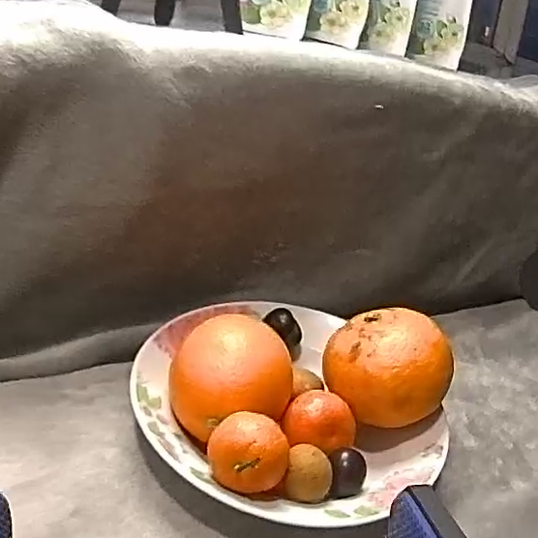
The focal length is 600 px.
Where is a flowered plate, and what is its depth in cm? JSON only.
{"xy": [403, 458], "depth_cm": 30.4}
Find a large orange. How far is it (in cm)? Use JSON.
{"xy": [392, 357], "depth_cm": 29.1}
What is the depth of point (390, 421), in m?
0.30
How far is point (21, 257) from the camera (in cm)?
31.6
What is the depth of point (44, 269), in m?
0.32
